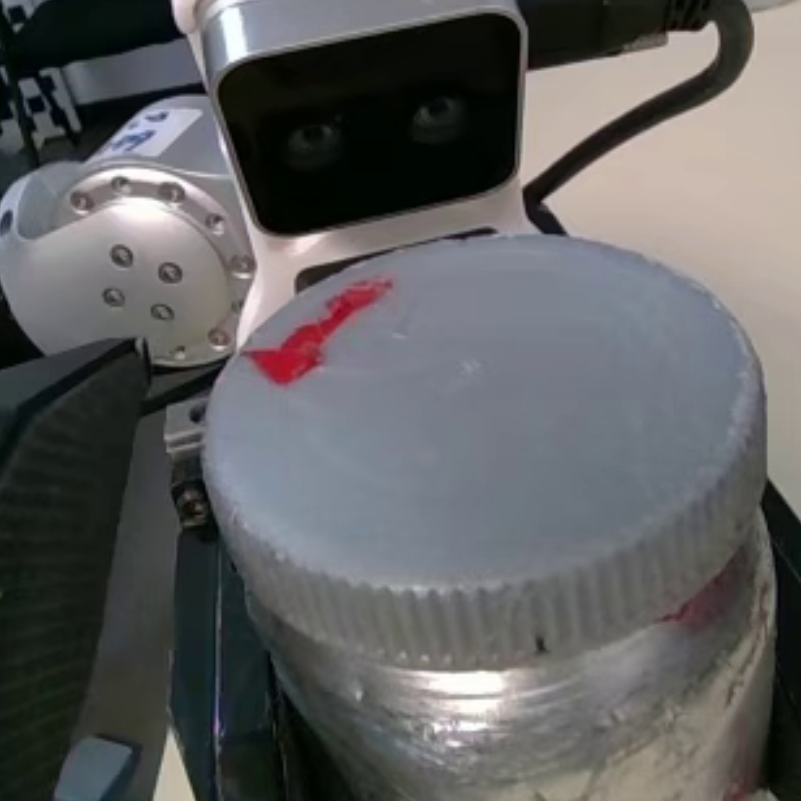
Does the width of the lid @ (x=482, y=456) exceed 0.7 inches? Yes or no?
yes

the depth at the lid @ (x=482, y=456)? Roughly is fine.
The depth is 7 centimeters.

